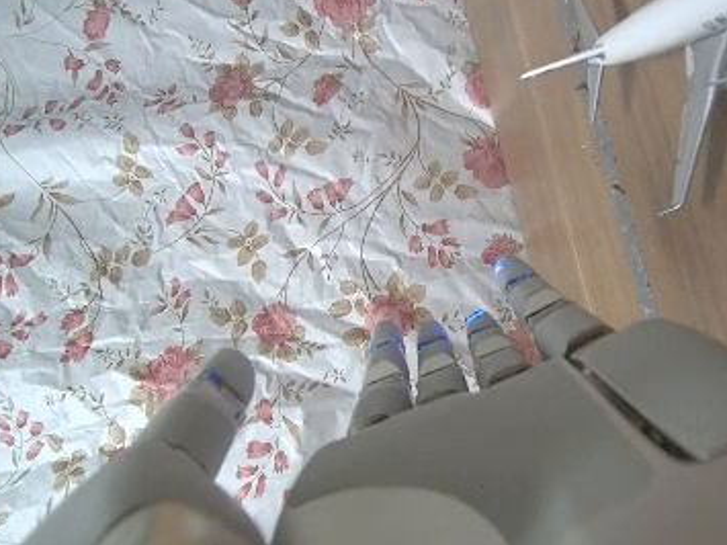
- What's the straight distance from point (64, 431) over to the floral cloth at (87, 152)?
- about 297 mm
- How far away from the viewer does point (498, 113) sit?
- about 495 mm
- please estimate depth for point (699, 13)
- about 123 mm
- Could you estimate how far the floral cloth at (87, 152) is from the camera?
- about 606 mm
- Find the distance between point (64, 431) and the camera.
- about 538 mm
